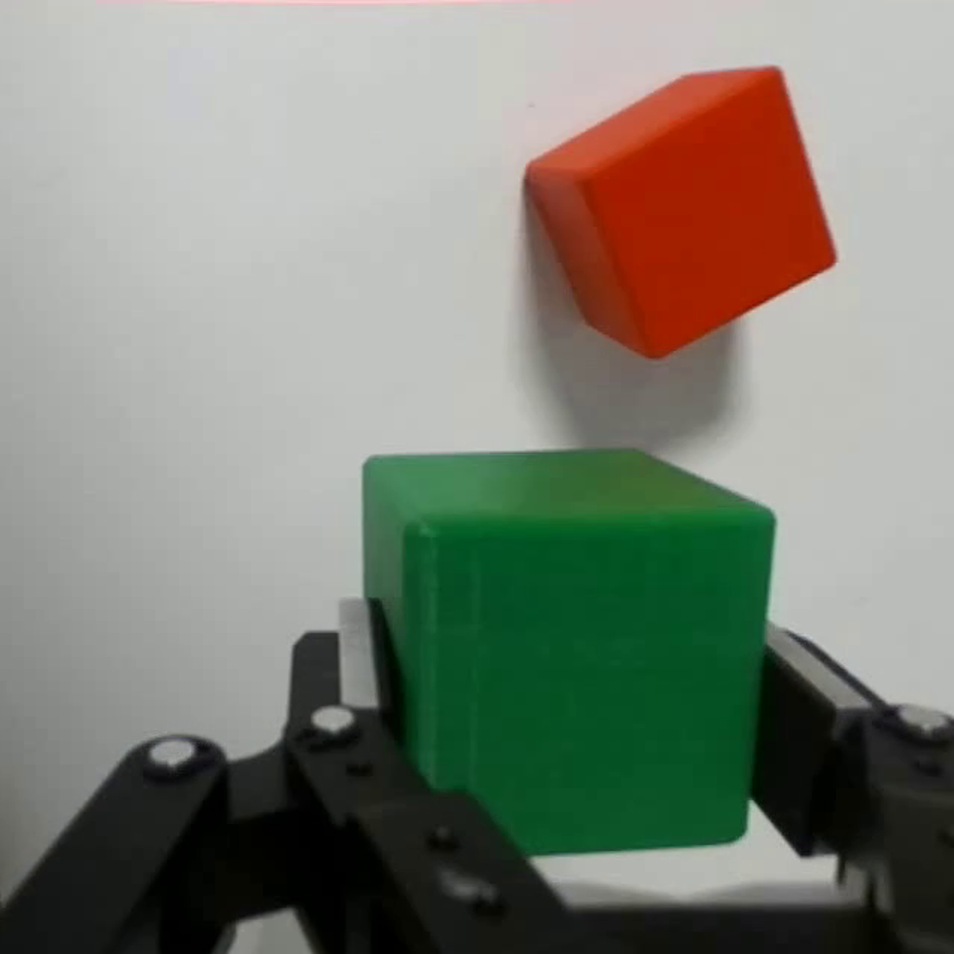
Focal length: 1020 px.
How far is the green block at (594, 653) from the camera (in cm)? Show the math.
Real span ~ 5.2 cm
Endpoints: (393, 653), (763, 653)
Apparent span = 763 - 393 = 370 px
Distance from the camera = focal length * real span / apparent span = 1020 * 5.2 / 370 = 14.3 cm
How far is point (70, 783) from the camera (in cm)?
33.3
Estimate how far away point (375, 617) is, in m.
0.165
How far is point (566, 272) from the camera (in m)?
0.286
